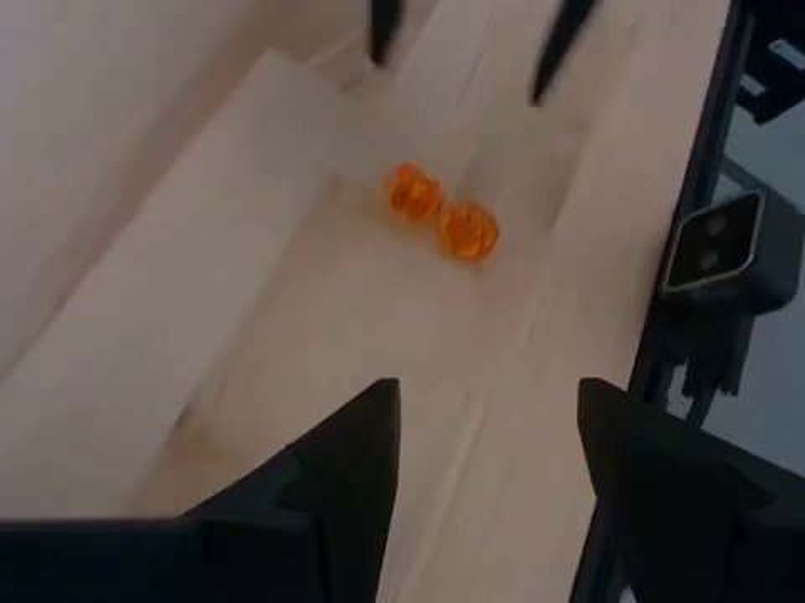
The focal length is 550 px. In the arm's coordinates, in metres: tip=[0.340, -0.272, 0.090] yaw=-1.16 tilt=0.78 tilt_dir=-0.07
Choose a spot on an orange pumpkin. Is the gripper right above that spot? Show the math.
Orange pumpkin: pixel (467, 220)
Going straight down, the gripper lands at: (367, 438)
Gap right in the image ≈ 0.033 m
Gap up in the image ≈ 0.087 m
Image right, in the arm's axes = (cos(yaw), sin(yaw)) = (cos(-1.16), sin(-1.16)) = (0.399, -0.917)
Image up, in the arm's axes = (-sin(yaw), cos(yaw)) = (0.917, 0.399)
Move = gap right × image right + gap up × image up = 0.033 × (0.399, -0.917) + 0.087 × (0.917, 0.399) = (0.093, 0.004) m
New position = tip + move = (0.340, -0.272) + (0.093, 0.004) = (0.433, -0.268) m
Distance to move = √(0.093² + 0.004²) = 0.093 m
Lined up (within 0.02 m)? 0.093 ≥ 0.02, so no
